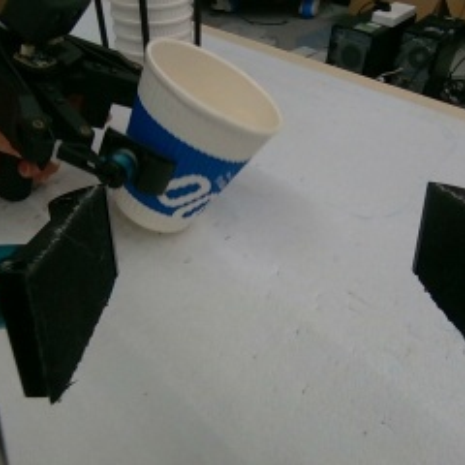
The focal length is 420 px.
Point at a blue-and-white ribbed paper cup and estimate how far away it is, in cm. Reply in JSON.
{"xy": [206, 117], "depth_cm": 20.6}
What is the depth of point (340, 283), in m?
0.250
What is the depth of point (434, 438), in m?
0.186
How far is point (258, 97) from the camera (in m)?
0.259
